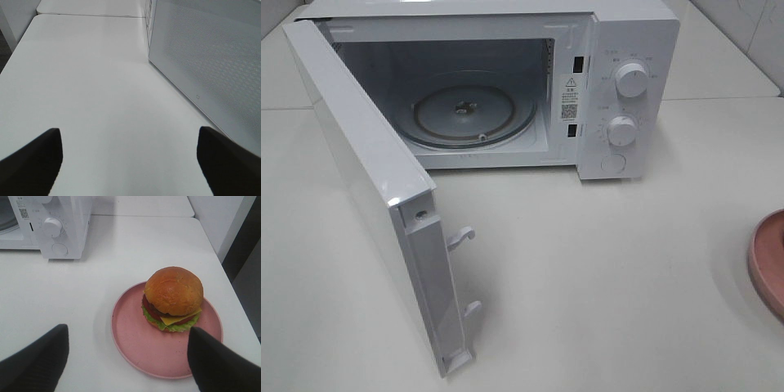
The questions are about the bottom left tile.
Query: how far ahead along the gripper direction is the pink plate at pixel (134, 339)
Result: 0.209 m or so.
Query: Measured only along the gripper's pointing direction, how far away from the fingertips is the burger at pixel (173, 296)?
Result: 0.204 m forward.
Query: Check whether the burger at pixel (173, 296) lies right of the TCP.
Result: Yes.
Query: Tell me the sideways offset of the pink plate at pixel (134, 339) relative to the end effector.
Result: 0.011 m to the right, roughly.
